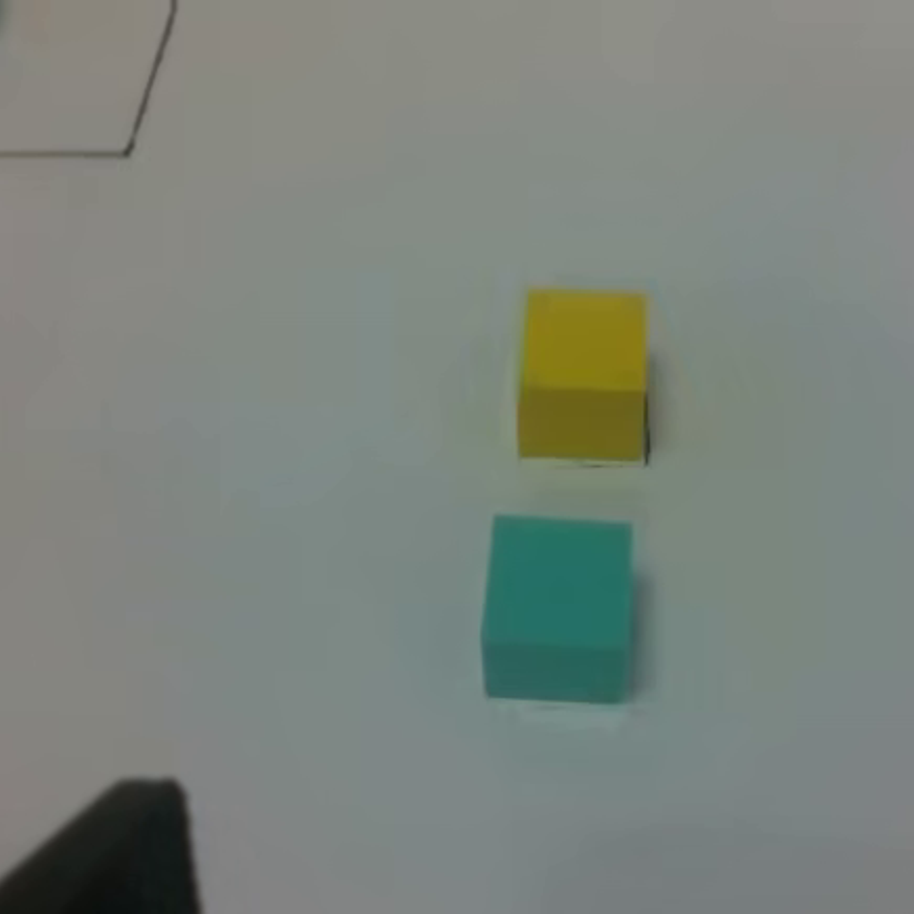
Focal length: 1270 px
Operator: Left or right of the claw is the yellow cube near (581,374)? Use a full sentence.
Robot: The yellow cube near (581,374) is positioned to the gripper's right.
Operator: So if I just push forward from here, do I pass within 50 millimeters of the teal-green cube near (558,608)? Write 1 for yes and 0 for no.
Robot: 0
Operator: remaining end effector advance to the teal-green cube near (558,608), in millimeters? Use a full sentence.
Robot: The fingertips would draw even with the teal-green cube near (558,608) after a forward move of 215 millimeters.
